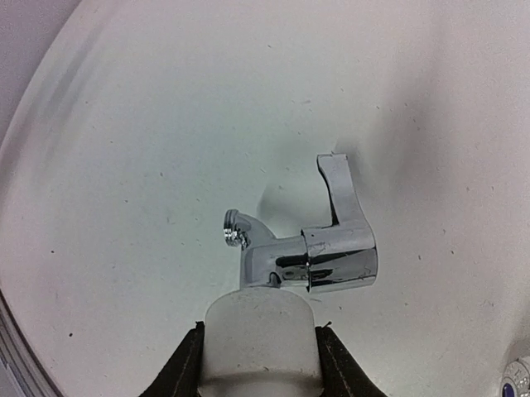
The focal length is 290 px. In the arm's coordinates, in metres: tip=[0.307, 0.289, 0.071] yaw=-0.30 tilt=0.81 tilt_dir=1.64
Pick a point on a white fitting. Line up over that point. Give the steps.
White fitting: pixel (260, 339)
Going straight down, the gripper lands at: (265, 341)
Gap right in the picture ≈ 0.006 m
Gap up in the picture ≈ 0.006 m
Picture right, in the arm's axes = (cos(yaw), sin(yaw)) = (cos(-0.30), sin(-0.30)) = (0.955, -0.296)
Picture up, in the arm's axes = (-sin(yaw), cos(yaw)) = (0.296, 0.955)
Move = gap right × picture right + gap up × picture up = 0.006 × (0.955, -0.296) + 0.006 × (0.296, 0.955) = (0.008, 0.004) m
Goal = tip + move = (0.307, 0.289) + (0.008, 0.004) = (0.315, 0.293) m
Length of the move = √(0.008² + 0.004²) = 0.009 m
Lined up already (within 0.02 m)? 0.009 < 0.02, so yes
